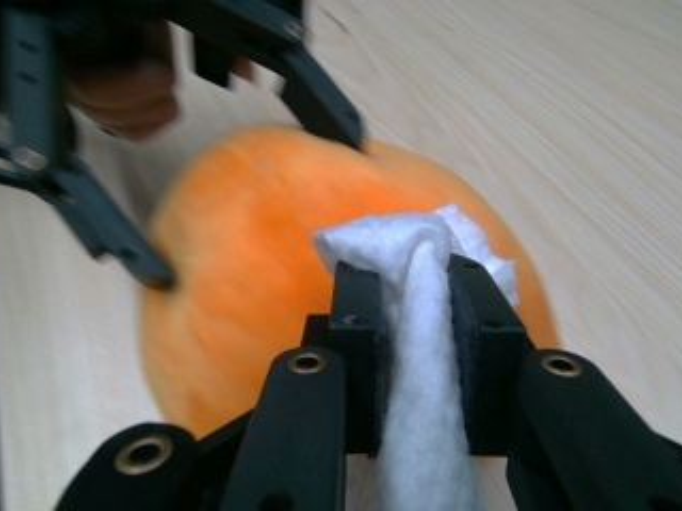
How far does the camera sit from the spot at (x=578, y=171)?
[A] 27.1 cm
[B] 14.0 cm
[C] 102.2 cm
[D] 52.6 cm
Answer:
A
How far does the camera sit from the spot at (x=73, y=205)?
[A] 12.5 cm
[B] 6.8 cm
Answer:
A
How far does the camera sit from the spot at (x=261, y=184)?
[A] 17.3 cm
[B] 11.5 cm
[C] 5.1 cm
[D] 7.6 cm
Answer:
B
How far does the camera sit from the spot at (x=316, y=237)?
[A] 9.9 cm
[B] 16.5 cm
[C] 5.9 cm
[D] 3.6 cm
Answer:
A
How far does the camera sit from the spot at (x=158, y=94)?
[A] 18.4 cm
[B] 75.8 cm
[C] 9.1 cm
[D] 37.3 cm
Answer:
A
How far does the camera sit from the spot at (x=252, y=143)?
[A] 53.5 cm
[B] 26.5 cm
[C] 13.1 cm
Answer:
C
